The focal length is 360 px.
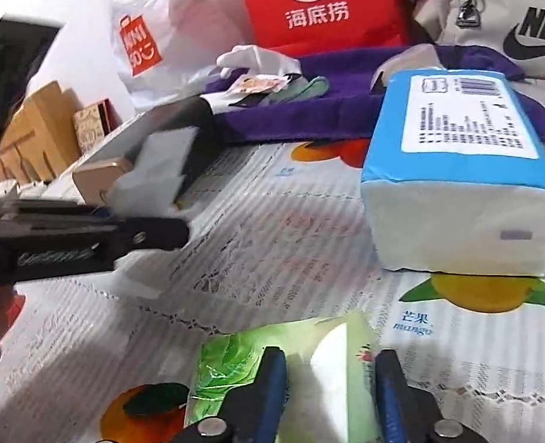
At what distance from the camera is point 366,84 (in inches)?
15.89

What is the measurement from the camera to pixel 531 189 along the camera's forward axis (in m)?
0.117

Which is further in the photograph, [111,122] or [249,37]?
[111,122]

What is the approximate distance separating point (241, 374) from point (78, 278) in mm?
200

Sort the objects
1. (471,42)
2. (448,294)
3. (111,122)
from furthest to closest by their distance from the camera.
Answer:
(111,122) > (471,42) > (448,294)

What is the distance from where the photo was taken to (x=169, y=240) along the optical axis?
0.670 feet

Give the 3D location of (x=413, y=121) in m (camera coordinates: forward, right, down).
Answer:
(0.173, 0.071, -0.054)

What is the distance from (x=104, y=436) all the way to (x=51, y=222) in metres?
0.105

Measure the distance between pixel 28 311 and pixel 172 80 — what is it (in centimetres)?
42.7

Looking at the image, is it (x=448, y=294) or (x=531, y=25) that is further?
(x=531, y=25)

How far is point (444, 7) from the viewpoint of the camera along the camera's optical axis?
0.388 m

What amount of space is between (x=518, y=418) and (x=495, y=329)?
0.141ft

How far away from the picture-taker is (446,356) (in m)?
0.128

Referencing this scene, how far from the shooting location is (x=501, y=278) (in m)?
0.149

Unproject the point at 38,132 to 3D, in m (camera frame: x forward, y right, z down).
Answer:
(0.938, -0.736, -0.294)

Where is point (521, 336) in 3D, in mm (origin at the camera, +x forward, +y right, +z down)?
(121, 104, 47)

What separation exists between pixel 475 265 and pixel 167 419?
163 millimetres

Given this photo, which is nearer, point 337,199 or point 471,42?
point 337,199

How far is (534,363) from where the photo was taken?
10.9 centimetres

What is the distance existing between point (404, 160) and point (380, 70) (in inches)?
10.18

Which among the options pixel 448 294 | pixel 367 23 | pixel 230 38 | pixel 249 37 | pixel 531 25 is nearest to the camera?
pixel 448 294

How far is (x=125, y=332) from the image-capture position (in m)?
0.198

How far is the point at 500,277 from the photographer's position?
0.150m
